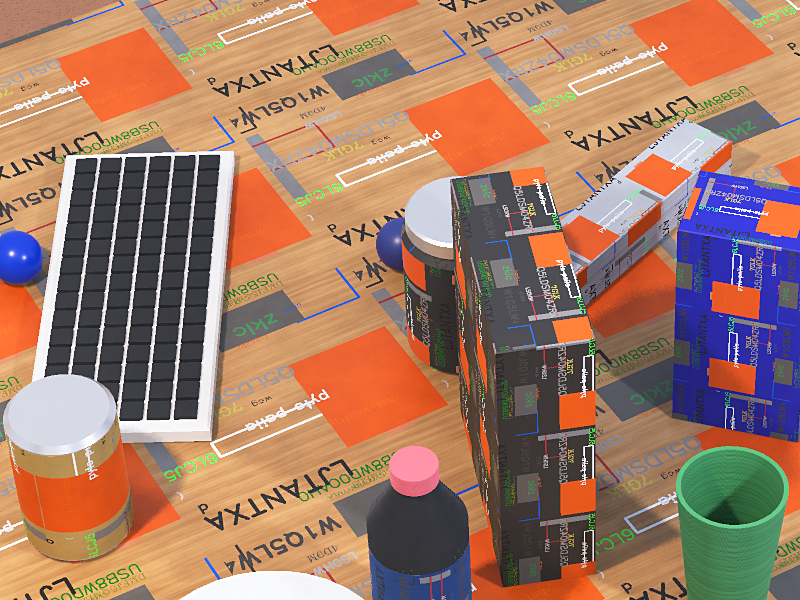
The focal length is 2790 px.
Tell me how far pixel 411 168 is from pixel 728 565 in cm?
52.7

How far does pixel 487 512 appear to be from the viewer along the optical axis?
1.865m

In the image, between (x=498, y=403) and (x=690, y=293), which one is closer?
(x=498, y=403)

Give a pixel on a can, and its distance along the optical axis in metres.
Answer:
(69, 466), 1.801 metres

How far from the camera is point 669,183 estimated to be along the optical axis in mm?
2062

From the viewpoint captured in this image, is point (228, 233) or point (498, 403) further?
point (228, 233)

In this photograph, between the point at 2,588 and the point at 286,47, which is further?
the point at 286,47

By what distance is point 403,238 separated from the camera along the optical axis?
1931 mm

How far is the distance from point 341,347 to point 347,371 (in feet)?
0.083

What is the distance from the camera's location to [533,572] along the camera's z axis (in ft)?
5.992

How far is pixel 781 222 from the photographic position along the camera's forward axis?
181.9cm

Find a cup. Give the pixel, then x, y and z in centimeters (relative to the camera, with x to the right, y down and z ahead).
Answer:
[739, 503], at (21.7, 13.0, 178.3)

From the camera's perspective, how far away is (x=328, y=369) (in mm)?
1990

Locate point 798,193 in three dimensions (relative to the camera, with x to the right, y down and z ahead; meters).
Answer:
(0.263, -0.070, 1.839)

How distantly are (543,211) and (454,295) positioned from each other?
163mm

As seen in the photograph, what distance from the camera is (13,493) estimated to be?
6.286 ft

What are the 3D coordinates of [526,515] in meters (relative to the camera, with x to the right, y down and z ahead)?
(0.081, 0.138, 1.788)

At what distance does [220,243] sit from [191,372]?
0.140m

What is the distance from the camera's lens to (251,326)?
202.7 centimetres
